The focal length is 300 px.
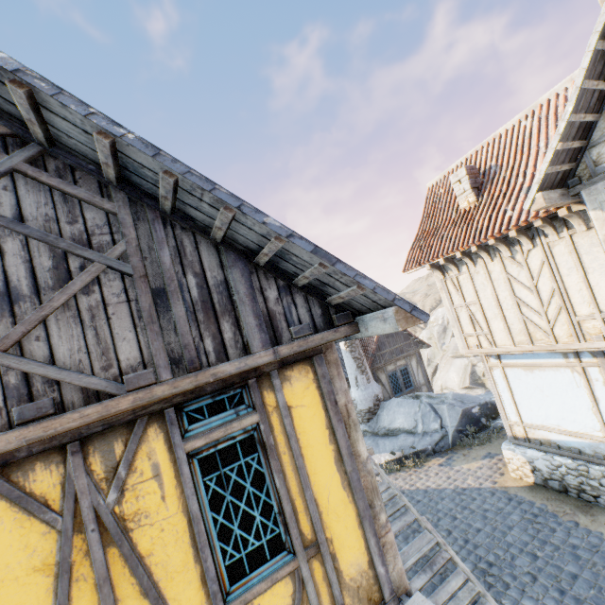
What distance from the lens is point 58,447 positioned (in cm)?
239

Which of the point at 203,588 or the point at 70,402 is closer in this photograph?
the point at 70,402

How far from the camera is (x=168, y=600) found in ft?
8.15

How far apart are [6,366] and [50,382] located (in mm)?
289

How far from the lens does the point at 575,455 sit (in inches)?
303

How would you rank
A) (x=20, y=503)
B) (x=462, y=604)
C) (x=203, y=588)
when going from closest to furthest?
(x=20, y=503), (x=203, y=588), (x=462, y=604)

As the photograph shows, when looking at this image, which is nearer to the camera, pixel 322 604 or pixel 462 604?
pixel 322 604

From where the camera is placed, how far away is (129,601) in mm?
2379

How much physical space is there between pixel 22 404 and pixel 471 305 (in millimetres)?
9558

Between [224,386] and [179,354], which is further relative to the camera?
[224,386]

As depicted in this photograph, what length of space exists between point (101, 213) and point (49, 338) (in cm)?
113

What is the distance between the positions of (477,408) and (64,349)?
48.0 feet

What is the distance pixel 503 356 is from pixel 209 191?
9585 millimetres

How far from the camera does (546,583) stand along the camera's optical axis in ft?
19.5

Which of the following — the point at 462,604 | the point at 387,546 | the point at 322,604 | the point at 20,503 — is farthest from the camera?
the point at 462,604

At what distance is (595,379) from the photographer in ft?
22.9

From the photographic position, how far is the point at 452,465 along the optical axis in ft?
35.4

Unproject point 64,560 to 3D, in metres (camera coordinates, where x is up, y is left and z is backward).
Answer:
(-1.92, 1.77, -2.26)

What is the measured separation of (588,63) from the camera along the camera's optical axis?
419 centimetres

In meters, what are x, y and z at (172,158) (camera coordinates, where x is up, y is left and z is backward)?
(1.11, 1.00, -2.33)

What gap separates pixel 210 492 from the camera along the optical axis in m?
2.77

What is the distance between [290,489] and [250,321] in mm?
1761

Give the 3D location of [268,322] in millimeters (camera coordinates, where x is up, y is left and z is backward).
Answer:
(-208, 343, -3096)
